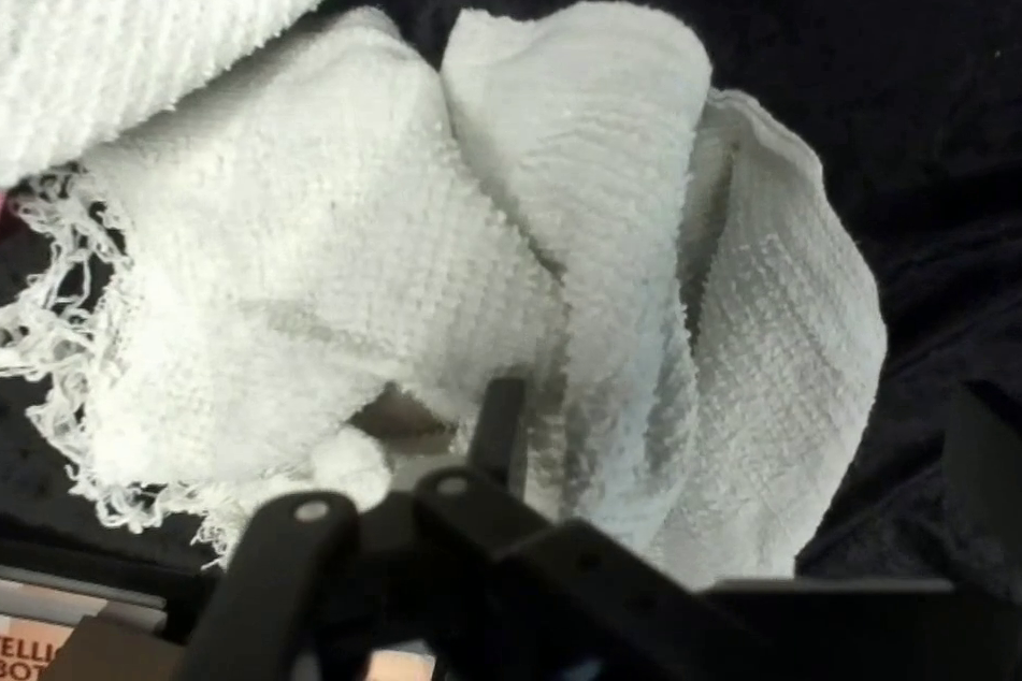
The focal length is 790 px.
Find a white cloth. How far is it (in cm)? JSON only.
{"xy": [537, 215], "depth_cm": 16.7}
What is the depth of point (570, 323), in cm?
16.0
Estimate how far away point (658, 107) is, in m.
0.164
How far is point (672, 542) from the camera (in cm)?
22.3
